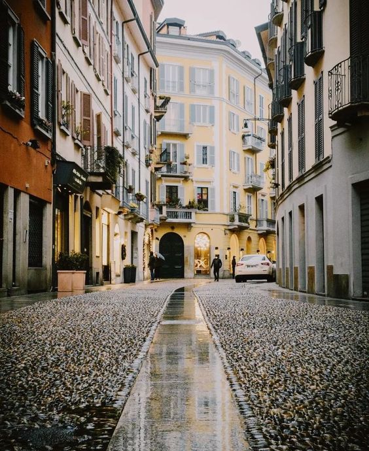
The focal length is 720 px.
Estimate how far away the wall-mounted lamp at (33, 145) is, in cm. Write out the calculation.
Edge pixels: (26, 142), (39, 147)
Physical size ≈ 37.5 cm
Apparent size = √((39 - 26)² + (147 - 142)²) = 14 px
Depth = focal length × physical size / apparent size = 720 × 37.5 / 14 = 1928.6 cm
